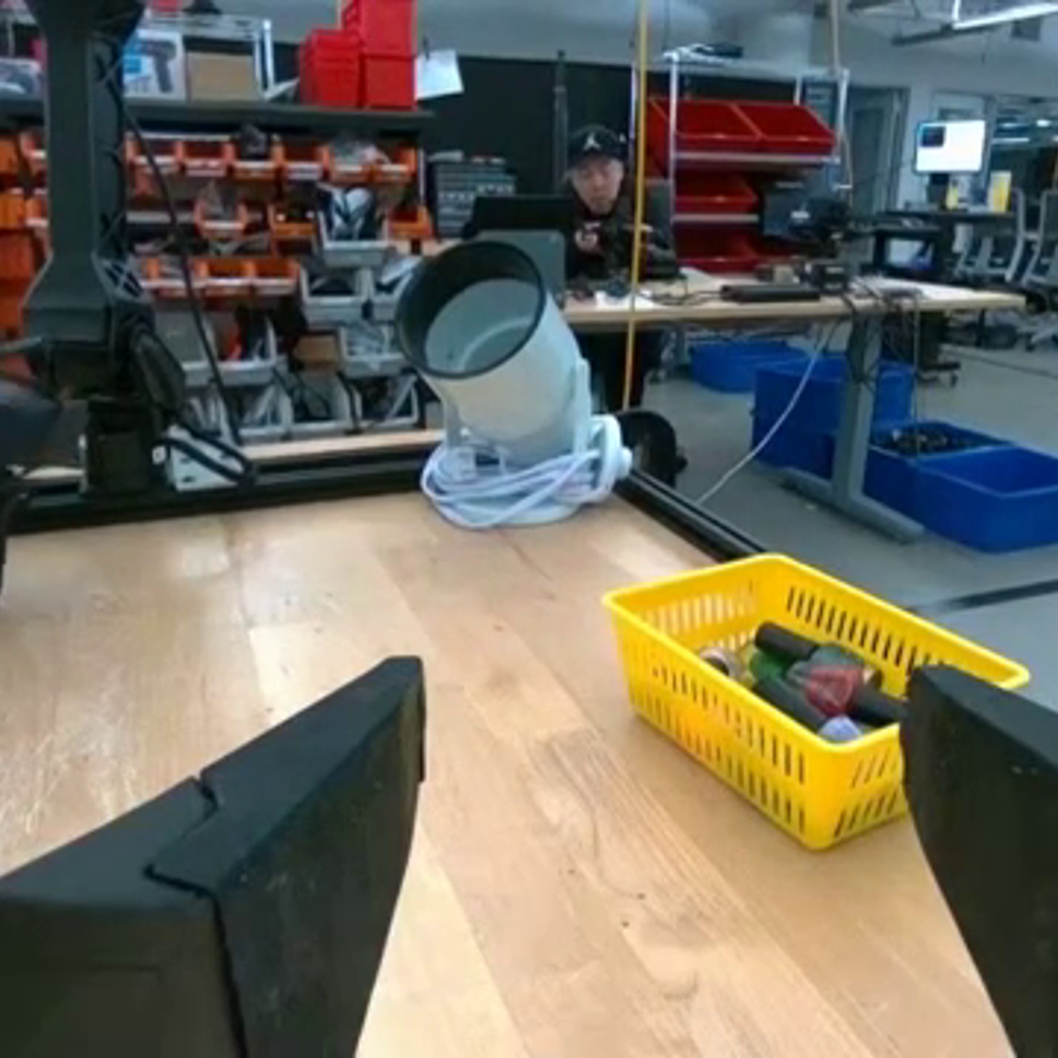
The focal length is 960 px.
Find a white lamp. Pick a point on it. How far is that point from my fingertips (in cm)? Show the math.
Where the fingertips would meet: pixel (655, 695), depth ≈ 10.9 cm
White lamp: pixel (530, 459), depth ≈ 69.9 cm
Ahead = object depth − fingertip depth = 69.9 − 10.9 = 59.0 cm
Right of the fingertips ≈ -3.5 cm
Down from the fingertips ≈ -7.2 cm
Straight-line distance = √(ahead² + right² + down²) = √(59.0² + (-3.5)² + (-7.2)²) = 59.5 cm
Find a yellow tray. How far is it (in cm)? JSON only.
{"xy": [824, 789], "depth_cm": 34.3}
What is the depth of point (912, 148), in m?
4.882
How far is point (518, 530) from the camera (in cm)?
67.6
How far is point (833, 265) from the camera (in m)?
2.950
